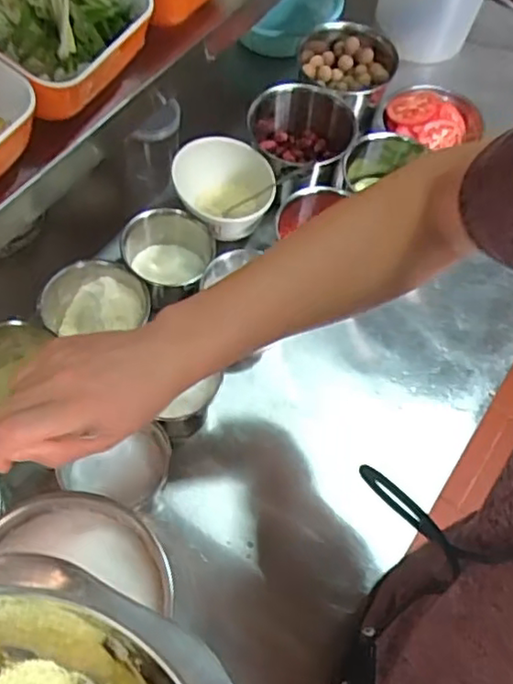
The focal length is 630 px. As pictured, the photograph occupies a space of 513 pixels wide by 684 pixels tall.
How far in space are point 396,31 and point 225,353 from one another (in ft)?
3.110

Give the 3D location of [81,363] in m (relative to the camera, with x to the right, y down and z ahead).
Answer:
(-0.121, 0.014, 0.429)

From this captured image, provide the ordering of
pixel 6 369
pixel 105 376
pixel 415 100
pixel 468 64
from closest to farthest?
pixel 105 376 < pixel 6 369 < pixel 415 100 < pixel 468 64

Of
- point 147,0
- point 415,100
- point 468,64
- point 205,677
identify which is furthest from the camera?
point 468,64

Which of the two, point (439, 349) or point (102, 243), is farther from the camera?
point (102, 243)

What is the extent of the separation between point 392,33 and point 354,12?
0.138m

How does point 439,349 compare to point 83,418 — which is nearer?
point 83,418

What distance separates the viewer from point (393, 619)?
0.508 metres

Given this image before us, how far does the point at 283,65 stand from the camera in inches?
43.31

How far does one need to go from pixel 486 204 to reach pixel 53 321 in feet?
1.904

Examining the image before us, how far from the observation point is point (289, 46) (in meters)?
1.064

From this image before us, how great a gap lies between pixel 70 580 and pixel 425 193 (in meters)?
0.363

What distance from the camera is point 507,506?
0.345 metres

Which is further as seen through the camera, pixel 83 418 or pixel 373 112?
pixel 373 112

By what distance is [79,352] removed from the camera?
43.4cm

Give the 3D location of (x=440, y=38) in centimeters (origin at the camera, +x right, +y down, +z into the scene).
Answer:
(33.7, -56.1, 117.9)

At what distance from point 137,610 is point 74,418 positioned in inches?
5.19

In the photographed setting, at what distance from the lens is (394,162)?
97.2 cm

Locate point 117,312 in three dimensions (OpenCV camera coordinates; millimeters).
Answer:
(-177, -37, 795)

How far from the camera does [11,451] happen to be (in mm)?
418

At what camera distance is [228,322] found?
0.472m

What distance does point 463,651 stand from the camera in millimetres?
354

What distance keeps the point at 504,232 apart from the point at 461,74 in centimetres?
89.0
